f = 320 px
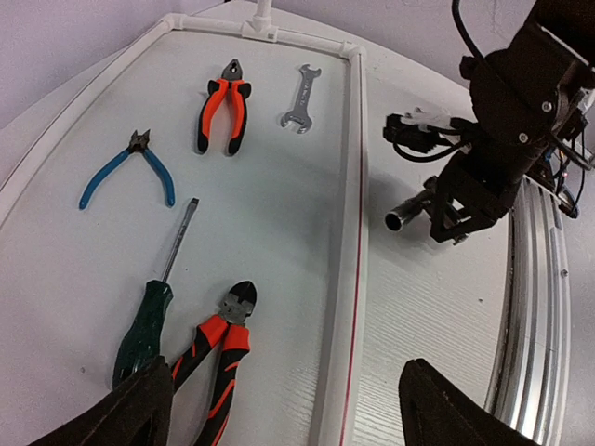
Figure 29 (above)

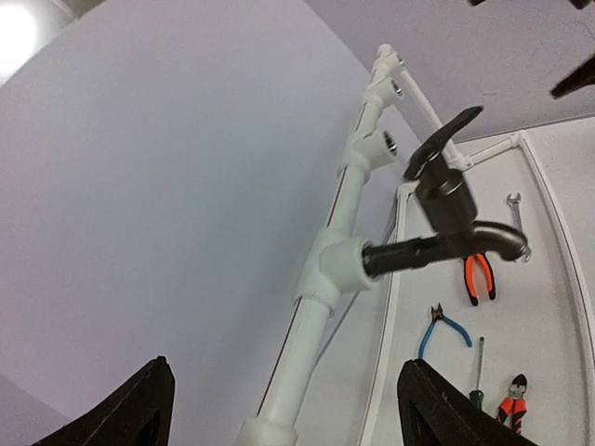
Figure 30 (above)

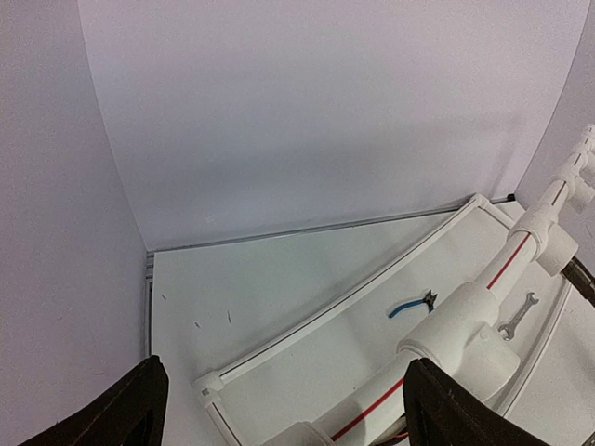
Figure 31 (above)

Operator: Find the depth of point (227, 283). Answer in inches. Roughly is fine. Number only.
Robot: 25
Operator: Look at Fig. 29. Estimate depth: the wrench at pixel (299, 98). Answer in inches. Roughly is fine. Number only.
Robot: 17
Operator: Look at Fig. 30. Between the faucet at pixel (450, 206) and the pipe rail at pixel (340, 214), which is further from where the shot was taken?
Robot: pipe rail
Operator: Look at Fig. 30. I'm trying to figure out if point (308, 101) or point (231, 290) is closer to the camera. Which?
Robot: point (231, 290)
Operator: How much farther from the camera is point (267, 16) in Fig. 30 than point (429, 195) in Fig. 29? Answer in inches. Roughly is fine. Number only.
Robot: 16
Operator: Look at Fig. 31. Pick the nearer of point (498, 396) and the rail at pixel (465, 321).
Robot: rail at pixel (465, 321)
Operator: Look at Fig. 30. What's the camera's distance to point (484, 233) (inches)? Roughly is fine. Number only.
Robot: 6
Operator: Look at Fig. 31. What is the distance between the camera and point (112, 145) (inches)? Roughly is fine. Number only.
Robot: 20
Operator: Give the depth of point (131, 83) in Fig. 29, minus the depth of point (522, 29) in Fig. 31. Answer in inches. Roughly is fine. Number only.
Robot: -3
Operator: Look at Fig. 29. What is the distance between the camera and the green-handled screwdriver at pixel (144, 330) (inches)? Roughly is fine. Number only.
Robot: 8
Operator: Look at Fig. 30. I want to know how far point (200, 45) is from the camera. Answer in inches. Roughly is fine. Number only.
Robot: 24
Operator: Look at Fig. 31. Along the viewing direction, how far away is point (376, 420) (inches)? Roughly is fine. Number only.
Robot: 5
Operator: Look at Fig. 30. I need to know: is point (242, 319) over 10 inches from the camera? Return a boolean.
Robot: True
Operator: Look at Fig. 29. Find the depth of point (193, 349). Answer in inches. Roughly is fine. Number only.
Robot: 9
